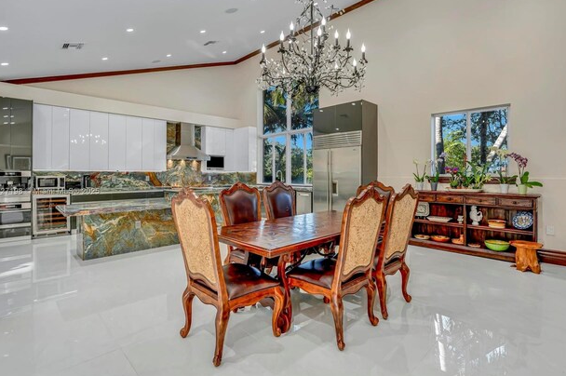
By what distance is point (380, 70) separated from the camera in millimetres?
5810

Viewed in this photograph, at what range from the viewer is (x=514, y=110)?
441 cm

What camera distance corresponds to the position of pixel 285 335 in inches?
87.8

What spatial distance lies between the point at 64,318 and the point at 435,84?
5717mm

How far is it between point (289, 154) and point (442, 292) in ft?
17.7

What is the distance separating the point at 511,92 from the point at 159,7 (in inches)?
198

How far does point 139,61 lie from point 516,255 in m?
7.30

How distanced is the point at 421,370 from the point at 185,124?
281 inches

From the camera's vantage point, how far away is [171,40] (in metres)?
5.61

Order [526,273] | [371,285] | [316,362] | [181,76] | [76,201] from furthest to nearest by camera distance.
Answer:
[181,76]
[76,201]
[526,273]
[371,285]
[316,362]

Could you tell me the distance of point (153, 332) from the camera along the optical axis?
7.40ft

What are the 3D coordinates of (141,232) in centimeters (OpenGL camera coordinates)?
(-217, -68, -469)

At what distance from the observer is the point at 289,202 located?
3.74 meters

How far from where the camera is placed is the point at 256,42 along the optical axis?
734 cm

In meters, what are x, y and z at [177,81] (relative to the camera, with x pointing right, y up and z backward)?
(-2.68, 2.69, -7.83)

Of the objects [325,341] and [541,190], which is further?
[541,190]

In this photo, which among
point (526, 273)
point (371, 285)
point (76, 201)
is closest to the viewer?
point (371, 285)

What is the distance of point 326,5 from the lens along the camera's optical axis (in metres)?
5.81

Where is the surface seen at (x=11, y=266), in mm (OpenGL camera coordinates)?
(-3404, -987, -3820)

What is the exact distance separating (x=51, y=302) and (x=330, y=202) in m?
4.38

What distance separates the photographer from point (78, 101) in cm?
605

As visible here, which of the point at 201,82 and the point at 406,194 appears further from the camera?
the point at 201,82

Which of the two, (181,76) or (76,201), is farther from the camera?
(181,76)
